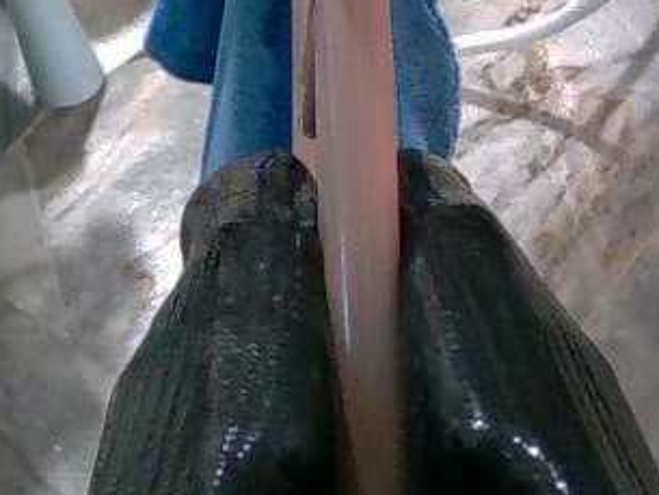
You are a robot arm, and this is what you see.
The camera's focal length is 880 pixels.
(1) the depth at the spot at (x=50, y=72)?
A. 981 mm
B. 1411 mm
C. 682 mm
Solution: A. 981 mm
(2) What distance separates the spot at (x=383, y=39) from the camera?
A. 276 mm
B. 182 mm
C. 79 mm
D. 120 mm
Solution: C. 79 mm
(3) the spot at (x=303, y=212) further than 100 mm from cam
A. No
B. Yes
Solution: A. No
